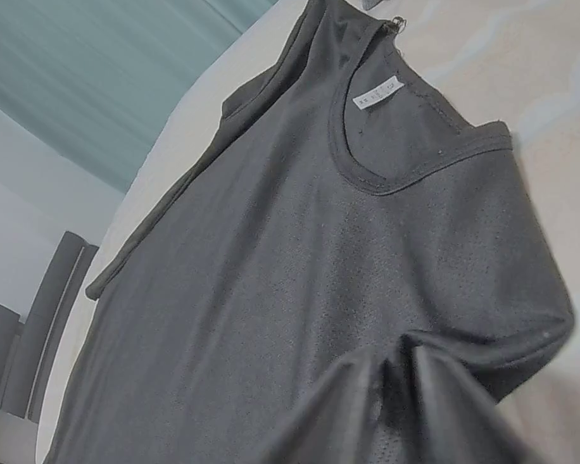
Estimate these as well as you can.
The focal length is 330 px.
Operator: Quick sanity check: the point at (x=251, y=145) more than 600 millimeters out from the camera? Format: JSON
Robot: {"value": false}
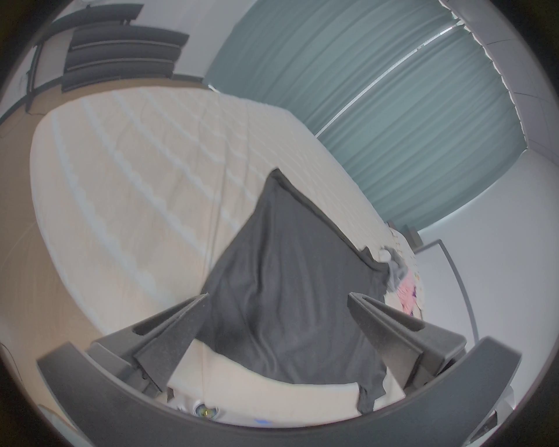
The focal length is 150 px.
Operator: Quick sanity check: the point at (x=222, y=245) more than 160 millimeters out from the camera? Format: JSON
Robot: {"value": true}
